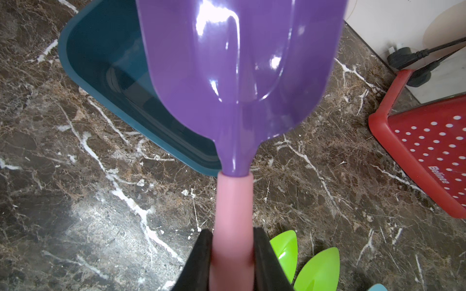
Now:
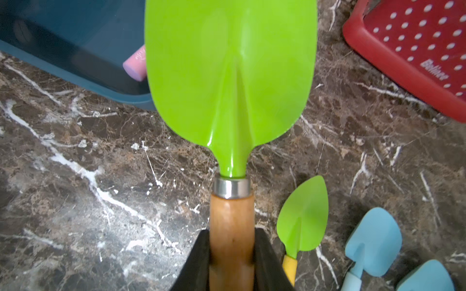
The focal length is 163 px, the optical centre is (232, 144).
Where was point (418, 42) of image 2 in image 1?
[430, 152]
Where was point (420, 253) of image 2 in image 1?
out of view
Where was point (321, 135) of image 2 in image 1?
[339, 207]
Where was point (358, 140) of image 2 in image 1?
[368, 216]
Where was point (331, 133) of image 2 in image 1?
[347, 206]
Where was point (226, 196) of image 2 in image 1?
moved
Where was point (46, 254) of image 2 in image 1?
[92, 282]
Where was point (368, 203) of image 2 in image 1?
[370, 276]
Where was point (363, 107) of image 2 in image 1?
[375, 187]
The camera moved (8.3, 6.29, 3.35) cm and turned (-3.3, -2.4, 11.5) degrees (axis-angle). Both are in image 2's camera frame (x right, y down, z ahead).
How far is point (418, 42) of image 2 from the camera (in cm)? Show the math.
Same point in image 1: (430, 152)
Lens distortion: small, but non-square pixels can throw off triangulation
Estimated depth ≈ 23.2 cm
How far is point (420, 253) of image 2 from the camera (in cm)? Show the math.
Same point in image 1: out of view, so can't triangulate
Estimated depth ≈ 26.2 cm
